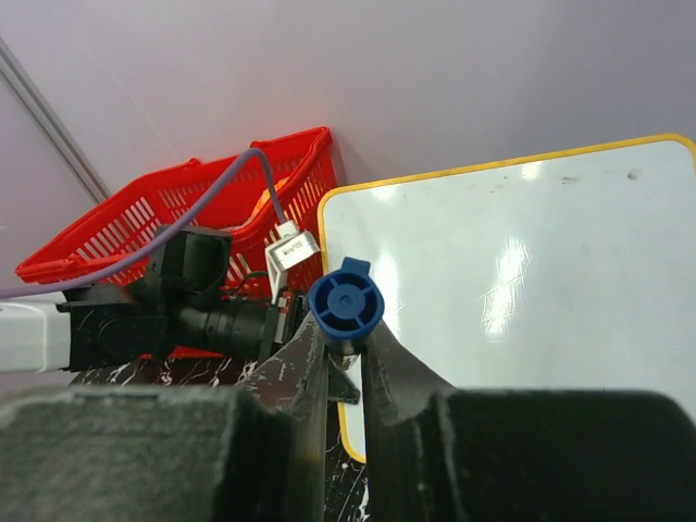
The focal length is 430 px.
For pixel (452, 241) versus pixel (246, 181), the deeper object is pixel (246, 181).
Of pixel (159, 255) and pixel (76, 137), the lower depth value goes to pixel (159, 255).
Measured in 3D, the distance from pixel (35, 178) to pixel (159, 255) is 24.0 inches.
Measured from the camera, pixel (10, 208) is 30.0 inches away.
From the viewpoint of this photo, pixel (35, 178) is 31.7 inches away.
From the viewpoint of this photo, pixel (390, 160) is 28.1 inches away.
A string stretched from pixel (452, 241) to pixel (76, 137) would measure 32.4 inches.
